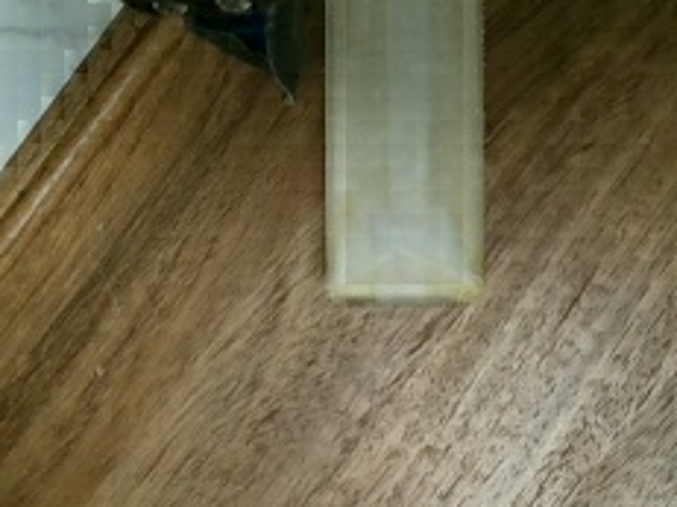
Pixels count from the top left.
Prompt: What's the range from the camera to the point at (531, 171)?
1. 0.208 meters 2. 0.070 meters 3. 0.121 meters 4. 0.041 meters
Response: 1. 0.208 meters

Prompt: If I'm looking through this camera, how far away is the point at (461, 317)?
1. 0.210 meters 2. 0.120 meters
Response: 1. 0.210 meters

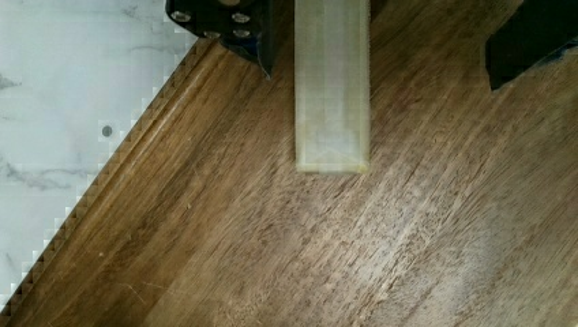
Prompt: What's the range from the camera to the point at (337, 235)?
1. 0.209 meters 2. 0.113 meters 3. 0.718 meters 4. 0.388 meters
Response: 1. 0.209 meters

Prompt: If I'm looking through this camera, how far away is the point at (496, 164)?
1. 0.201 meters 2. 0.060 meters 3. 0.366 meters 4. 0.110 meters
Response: 1. 0.201 meters

